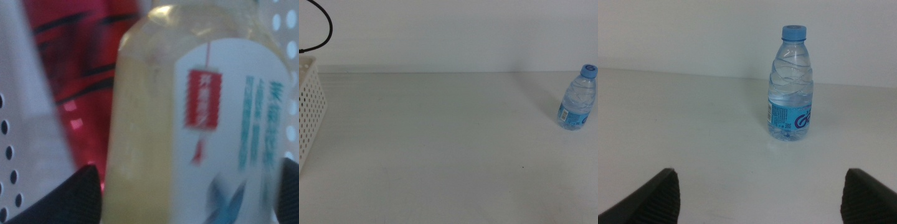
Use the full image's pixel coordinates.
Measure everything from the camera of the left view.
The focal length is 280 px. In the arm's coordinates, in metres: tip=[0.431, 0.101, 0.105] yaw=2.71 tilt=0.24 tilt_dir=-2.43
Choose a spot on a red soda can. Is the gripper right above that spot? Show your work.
Red soda can: pixel (80, 68)
Going straight down, the gripper lands at: (188, 184)
Error right in the image ≈ -0.057 m
Error up in the image ≈ 0.051 m
Image right, in the arm's axes = (cos(yaw), sin(yaw)) = (cos(2.71), sin(2.71)) = (-0.908, 0.418)
Image up, in the arm's axes = (-sin(yaw), cos(yaw)) = (-0.418, -0.908)
Move = error right * image right + error up * image up = -0.057 * (-0.908, 0.418) + 0.051 * (-0.418, -0.908) = (0.030, -0.070) m
Goal = tip + move = (0.431, 0.101) + (0.030, -0.070) = (0.461, 0.031) m
Length of the move = sqrt(0.030^2 + (-0.070)^2) = 0.076 m
Lined up (within 0.02 m)? 0.076 >= 0.02, so no
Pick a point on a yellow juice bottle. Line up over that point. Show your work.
Yellow juice bottle: pixel (191, 124)
Going straight down, the gripper lands at: (188, 184)
Error right in the image ≈ -0.001 m
Error up in the image ≈ 0.031 m
Image right, in the arm's axes = (cos(yaw), sin(yaw)) = (cos(2.71), sin(2.71)) = (-0.908, 0.418)
Image up, in the arm's axes = (-sin(yaw), cos(yaw)) = (-0.418, -0.908)
Move = error right * image right + error up * image up = -0.001 * (-0.908, 0.418) + 0.031 * (-0.418, -0.908) = (-0.012, -0.029) m
Goal = tip + move = (0.431, 0.101) + (-0.012, -0.029) = (0.419, 0.072) m
Length of the move = sqrt((-0.012)^2 + (-0.029)^2) = 0.031 m
Lined up to begin with (within 0.02 m)? 0.031 >= 0.02, so no
